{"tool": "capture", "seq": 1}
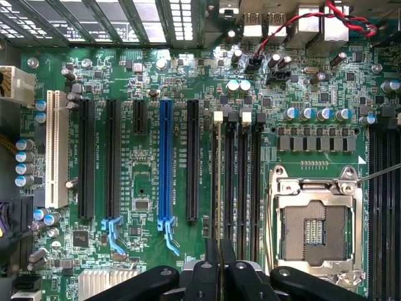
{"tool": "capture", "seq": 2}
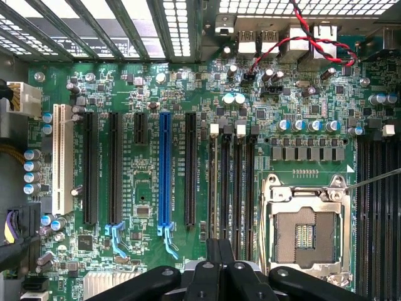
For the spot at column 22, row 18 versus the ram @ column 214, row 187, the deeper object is the ram @ column 214, row 187.
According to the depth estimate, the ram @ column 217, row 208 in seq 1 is 19.3 cm from the camera.
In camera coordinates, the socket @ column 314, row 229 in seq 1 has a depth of 19.3 cm.
